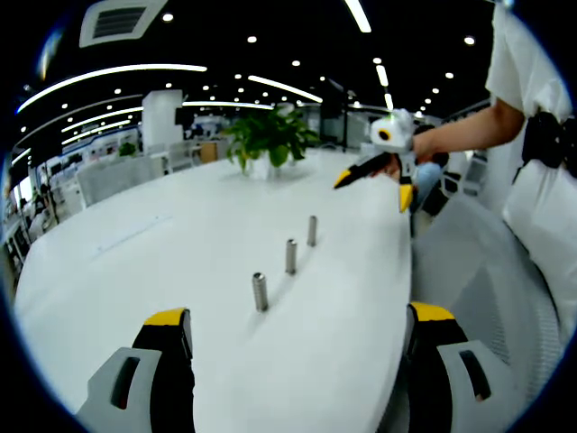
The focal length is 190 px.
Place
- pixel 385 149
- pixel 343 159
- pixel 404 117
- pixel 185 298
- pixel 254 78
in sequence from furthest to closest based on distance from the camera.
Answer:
pixel 254 78
pixel 343 159
pixel 385 149
pixel 404 117
pixel 185 298

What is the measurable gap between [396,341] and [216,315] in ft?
0.73

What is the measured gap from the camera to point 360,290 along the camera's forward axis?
0.25 meters

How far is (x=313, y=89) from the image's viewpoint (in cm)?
501.1

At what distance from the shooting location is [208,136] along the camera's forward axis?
5.08 meters

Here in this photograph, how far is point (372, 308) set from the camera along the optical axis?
0.22 m

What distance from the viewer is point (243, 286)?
0.26 metres

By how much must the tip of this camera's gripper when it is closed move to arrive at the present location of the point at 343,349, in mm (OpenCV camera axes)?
(49, 84, 56)

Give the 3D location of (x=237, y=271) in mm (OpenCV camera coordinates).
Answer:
(-90, 81, 284)

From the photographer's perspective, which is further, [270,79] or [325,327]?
[270,79]

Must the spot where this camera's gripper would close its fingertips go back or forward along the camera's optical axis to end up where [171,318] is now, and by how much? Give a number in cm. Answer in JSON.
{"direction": "back", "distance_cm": 3.9}

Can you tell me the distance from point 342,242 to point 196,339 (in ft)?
1.00

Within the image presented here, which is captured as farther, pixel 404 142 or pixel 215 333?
pixel 404 142

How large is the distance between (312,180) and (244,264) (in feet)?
1.78

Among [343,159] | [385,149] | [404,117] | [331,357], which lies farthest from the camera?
[343,159]

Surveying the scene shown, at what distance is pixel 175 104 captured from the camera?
3.88 meters

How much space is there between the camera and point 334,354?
6.53 inches

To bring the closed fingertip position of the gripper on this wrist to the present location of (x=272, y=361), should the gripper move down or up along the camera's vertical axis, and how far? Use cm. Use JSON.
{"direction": "down", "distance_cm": 8.8}

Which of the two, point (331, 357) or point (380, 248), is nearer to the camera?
point (331, 357)

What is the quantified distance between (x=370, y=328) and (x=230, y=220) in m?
0.37

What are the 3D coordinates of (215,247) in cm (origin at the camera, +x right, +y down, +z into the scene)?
(-15.0, 5.1, 33.8)

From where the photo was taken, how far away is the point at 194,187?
0.69 meters

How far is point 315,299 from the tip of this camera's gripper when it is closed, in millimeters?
136

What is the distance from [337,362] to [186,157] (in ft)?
11.08

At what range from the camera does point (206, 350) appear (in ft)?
0.52

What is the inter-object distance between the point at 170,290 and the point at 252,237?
0.19 meters

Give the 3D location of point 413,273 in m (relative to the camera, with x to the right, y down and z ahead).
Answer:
(0.229, 0.103, 0.309)
